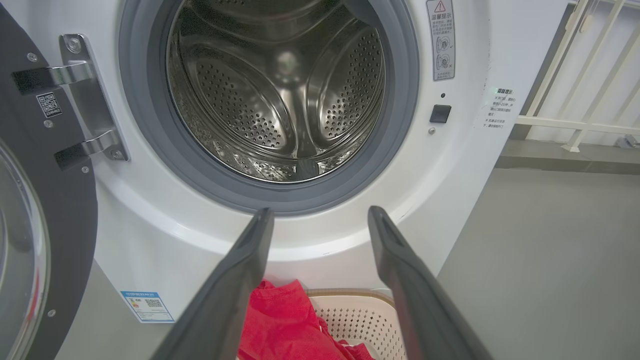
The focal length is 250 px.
proximity winner the spot at pixel (113, 328) vs the spot at pixel (468, 154) ... the spot at pixel (468, 154)
larger camera distance the spot at pixel (575, 130) or the spot at pixel (409, 127) ... the spot at pixel (575, 130)
distance from camera to the spot at pixel (70, 49) ... 22.8 cm
